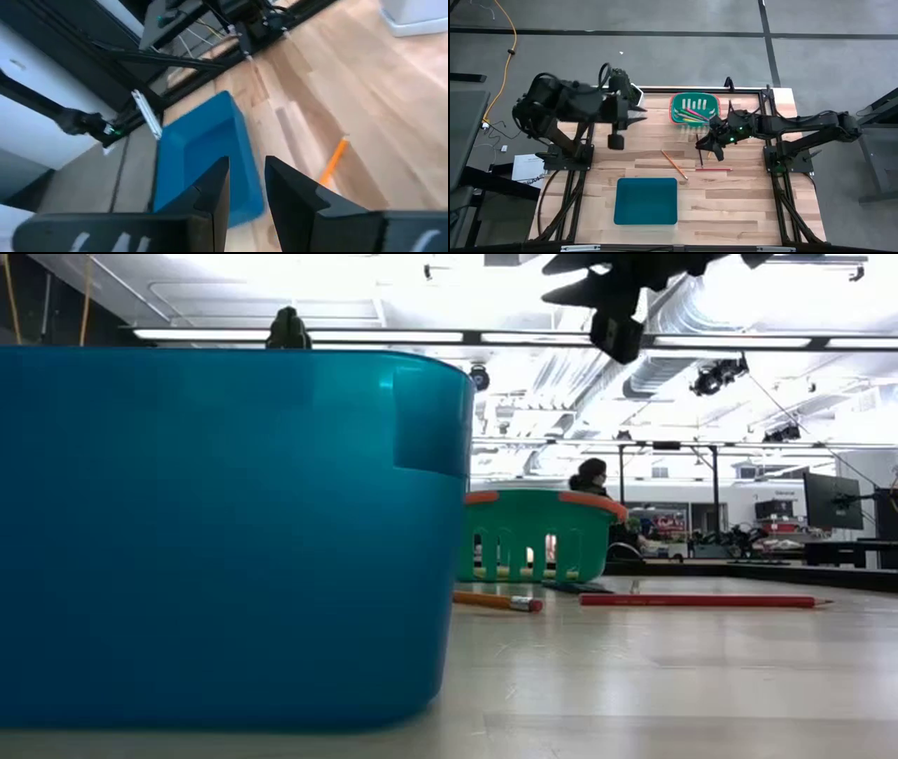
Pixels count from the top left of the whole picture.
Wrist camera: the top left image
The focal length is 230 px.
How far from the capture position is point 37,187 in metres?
3.523

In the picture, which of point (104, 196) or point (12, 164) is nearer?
point (104, 196)

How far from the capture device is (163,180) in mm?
438

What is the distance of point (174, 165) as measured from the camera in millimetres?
494

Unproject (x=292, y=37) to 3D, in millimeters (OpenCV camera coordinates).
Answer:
(159, -219, 560)

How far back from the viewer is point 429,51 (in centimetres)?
34.7

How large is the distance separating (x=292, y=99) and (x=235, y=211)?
0.817ft

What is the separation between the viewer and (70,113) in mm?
689

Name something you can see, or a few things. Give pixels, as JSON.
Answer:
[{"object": "teal bin", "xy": [207, 161]}]

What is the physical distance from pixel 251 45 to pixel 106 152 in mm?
2814

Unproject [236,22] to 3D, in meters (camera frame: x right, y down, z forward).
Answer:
(0.020, -0.255, 0.555)

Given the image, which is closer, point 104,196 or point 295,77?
point 295,77

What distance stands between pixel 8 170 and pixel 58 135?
1.107 m

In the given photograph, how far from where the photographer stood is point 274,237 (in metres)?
0.326

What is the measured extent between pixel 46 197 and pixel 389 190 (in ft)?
13.189

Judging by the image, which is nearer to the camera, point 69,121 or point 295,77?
point 295,77

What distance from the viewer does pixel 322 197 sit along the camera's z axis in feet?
0.217

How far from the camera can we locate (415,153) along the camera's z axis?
0.935 ft
